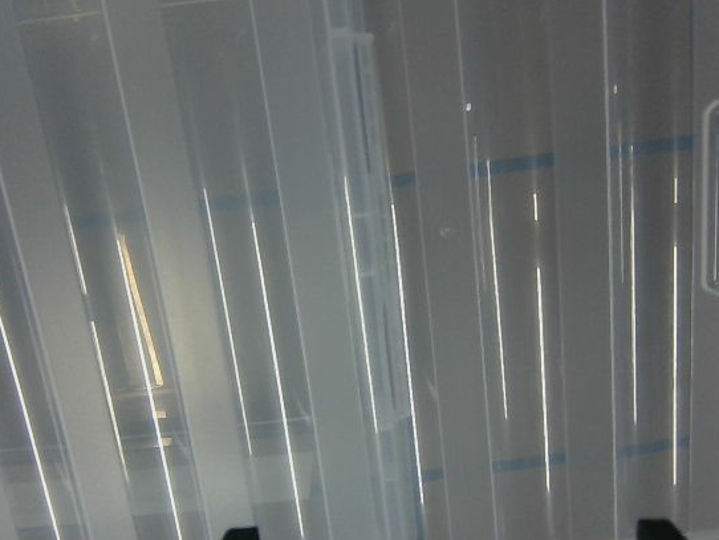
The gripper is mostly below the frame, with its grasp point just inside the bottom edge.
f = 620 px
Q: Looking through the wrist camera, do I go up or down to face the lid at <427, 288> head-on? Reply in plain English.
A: Up, as the camera sees it.
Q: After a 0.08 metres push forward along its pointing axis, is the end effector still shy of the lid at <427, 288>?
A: Yes
